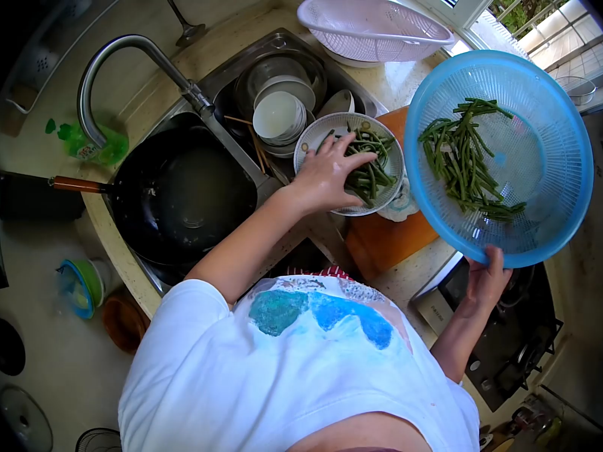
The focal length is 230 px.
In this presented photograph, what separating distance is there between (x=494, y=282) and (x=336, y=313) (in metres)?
0.225

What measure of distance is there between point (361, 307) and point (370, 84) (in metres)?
0.487

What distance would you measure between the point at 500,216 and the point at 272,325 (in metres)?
0.393

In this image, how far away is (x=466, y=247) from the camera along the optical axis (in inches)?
10.71

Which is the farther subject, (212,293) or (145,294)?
(145,294)

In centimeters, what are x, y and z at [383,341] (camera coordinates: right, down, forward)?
(9.0, 12.8, 22.3)

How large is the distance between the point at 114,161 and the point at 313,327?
66.6 cm

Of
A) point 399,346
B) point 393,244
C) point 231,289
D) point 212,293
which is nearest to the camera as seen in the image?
point 399,346

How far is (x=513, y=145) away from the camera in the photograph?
0.802 ft

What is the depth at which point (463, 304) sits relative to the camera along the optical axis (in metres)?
0.277

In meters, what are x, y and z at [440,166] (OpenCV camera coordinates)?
(0.232, -0.102, 0.331)

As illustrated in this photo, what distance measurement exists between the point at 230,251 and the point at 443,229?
0.301 meters

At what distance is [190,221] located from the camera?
56.4 cm

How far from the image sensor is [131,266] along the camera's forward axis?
0.471 meters

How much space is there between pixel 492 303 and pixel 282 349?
29.0 cm

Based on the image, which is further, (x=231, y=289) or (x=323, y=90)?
(x=323, y=90)

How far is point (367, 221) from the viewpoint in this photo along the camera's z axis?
0.416m

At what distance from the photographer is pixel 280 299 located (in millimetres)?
259

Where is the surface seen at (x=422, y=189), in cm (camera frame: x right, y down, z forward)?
(18.3, -5.6, 31.7)

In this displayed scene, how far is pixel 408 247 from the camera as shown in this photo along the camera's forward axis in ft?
1.403

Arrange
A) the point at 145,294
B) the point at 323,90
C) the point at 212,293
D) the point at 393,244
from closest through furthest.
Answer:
the point at 212,293 < the point at 393,244 < the point at 145,294 < the point at 323,90

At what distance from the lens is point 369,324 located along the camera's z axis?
24.9cm
